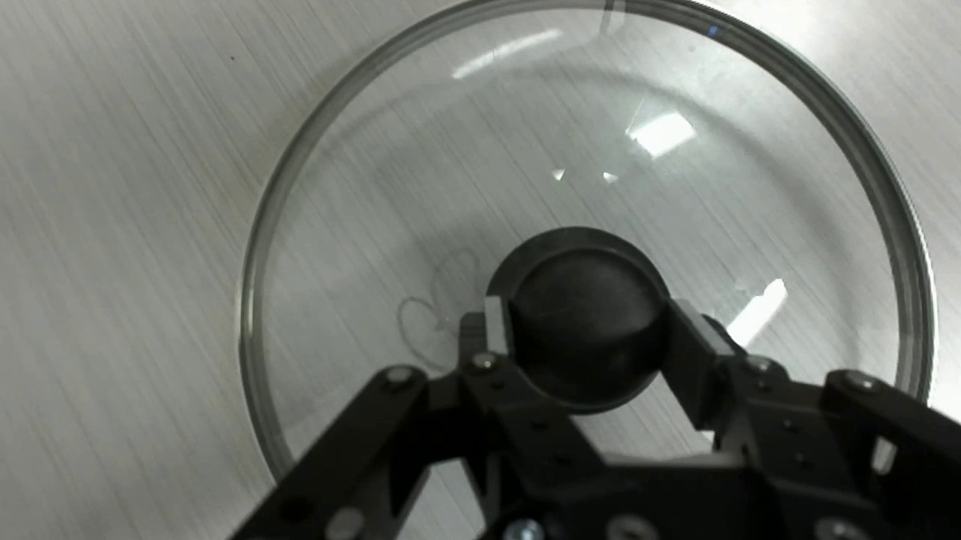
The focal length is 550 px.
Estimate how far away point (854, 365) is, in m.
0.207
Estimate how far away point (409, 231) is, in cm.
22.7
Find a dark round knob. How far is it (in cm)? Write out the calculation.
Position in the image: (579, 283)
Opposite edges: (552, 231), (624, 402)
Apparent size = √((624 − 552)² + (402 − 231)²) = 186 px
Actual size ≈ 5.3 cm
Depth = focal length × actual size / apparent size = 550 × 5.3 / 186 = 15.7 cm
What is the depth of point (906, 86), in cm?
21.9
